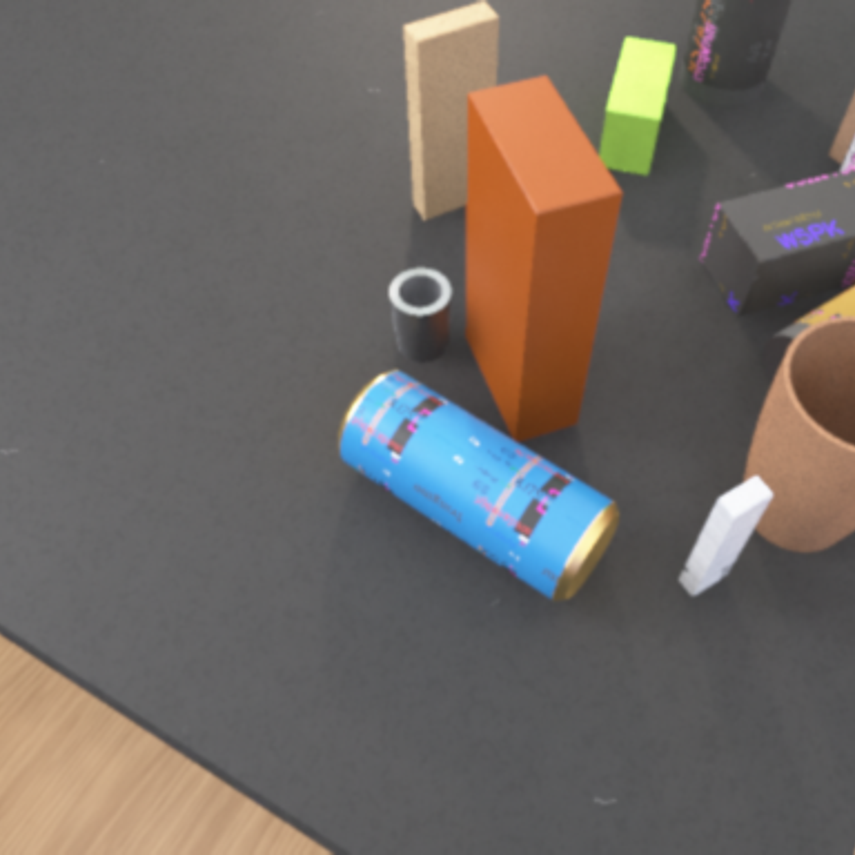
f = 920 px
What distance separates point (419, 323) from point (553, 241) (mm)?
roughly 135 mm
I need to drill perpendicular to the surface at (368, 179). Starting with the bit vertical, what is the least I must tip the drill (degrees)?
roughly 0°
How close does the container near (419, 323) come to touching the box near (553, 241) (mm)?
roughly 8 mm
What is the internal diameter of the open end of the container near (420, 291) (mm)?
roughly 23 mm
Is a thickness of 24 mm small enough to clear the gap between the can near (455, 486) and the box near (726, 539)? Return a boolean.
true
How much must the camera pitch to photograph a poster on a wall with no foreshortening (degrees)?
roughly 57°
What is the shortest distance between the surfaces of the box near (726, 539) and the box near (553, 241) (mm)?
roughly 99 mm
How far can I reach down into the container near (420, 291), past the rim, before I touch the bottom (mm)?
roughly 37 mm
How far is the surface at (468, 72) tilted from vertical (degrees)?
roughly 0°
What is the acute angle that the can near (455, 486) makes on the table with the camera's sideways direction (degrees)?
roughly 38°
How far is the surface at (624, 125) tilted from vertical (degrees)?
roughly 1°
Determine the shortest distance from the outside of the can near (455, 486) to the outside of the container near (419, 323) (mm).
roughly 32 mm
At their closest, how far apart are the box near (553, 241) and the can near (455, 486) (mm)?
roughly 17 mm
